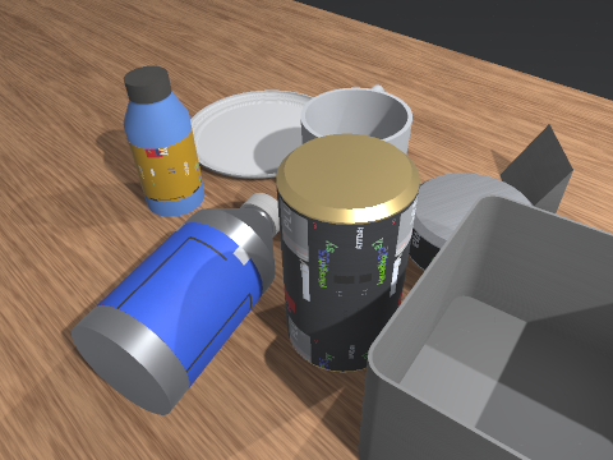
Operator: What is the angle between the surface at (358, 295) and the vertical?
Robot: approximately 0 deg
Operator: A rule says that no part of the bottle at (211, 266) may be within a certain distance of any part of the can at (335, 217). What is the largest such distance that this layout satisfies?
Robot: approximately 11 millimeters
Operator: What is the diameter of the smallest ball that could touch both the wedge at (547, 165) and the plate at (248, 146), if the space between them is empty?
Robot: approximately 137 millimeters
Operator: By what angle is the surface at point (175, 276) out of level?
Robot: approximately 12 deg
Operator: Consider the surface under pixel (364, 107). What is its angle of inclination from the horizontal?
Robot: approximately 88 deg
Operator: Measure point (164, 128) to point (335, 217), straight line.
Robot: approximately 186 millimeters
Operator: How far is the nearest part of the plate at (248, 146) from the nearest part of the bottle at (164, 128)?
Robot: approximately 13 millimeters
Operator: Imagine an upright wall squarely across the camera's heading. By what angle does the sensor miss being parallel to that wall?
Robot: approximately 43 deg
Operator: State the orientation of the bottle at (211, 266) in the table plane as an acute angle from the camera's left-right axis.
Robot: approximately 61 deg
